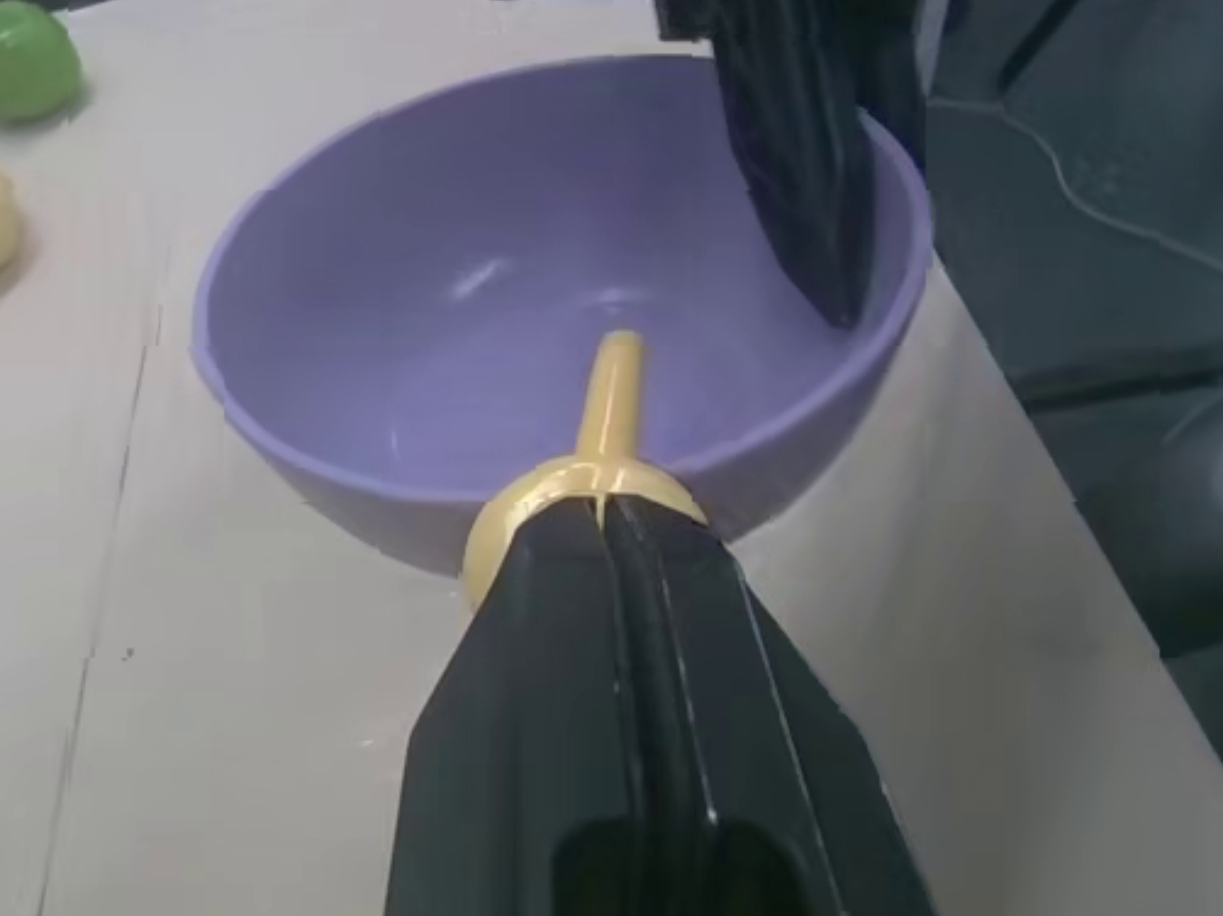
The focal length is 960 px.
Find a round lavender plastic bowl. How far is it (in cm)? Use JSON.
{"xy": [403, 305], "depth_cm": 22.5}
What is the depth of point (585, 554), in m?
0.078
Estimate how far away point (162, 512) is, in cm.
39.6
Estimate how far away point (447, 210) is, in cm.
22.6
